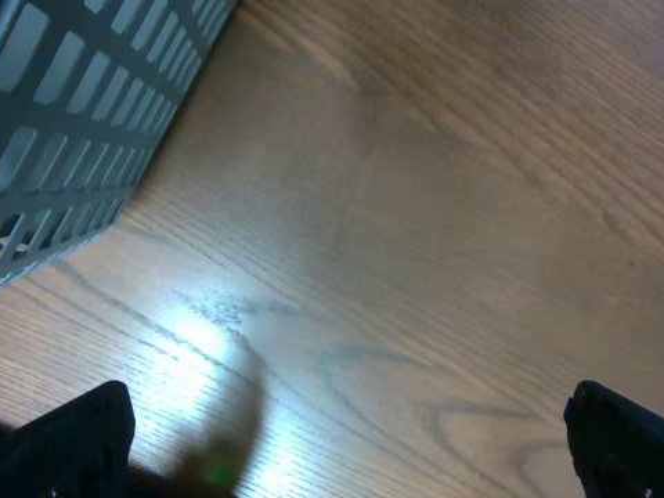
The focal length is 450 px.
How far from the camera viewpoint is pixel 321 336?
388mm

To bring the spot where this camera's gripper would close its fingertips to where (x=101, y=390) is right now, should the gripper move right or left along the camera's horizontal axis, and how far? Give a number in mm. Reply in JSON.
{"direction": "left", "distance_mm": 46}

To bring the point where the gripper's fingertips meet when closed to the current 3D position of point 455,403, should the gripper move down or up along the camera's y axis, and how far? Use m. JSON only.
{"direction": "down", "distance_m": 0.106}

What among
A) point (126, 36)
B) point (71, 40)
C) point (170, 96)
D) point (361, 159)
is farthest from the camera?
point (361, 159)

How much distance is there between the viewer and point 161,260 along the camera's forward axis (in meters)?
0.373

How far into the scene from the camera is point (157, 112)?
0.293 metres

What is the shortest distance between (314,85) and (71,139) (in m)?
0.211

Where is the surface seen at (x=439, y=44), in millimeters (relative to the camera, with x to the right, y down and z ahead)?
(88, -168, 365)

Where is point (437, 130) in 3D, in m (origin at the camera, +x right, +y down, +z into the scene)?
(0.089, -0.099, 0.374)

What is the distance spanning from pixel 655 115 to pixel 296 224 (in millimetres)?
328

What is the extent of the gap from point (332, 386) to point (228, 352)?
3.73 inches

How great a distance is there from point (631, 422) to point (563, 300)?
0.361m

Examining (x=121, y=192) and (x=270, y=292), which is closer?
(x=121, y=192)

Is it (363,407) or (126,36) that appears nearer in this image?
(126,36)

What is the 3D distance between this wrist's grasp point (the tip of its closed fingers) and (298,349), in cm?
30.0

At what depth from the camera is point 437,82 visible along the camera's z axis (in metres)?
0.369

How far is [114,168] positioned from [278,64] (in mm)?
158

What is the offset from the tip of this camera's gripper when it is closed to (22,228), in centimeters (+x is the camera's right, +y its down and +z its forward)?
(-13.7, -4.3, 10.4)

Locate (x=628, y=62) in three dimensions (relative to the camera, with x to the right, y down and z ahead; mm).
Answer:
(256, -161, 376)

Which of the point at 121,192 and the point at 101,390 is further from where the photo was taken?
the point at 121,192

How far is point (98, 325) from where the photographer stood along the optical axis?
0.376 meters

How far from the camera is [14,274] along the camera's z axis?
0.220 m

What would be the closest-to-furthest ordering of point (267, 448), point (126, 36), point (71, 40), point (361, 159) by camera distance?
point (71, 40)
point (126, 36)
point (361, 159)
point (267, 448)

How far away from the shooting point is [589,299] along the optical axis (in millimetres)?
399

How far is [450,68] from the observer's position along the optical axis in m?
0.368

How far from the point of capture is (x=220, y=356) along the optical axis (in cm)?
38.5

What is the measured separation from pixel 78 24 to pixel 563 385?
0.443 meters
